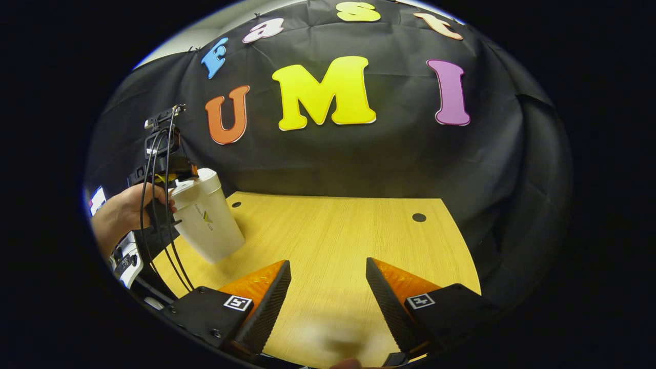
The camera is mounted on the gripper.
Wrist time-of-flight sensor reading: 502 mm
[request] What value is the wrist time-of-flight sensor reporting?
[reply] The wrist time-of-flight sensor is reporting 502 mm.
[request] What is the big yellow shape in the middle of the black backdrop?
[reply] It is a large letter M.
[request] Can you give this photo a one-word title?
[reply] Workspace
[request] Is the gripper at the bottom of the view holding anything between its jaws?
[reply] No, its jaws are open and don't appear to be gripping anything.
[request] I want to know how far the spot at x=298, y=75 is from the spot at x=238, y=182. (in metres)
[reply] 0.66
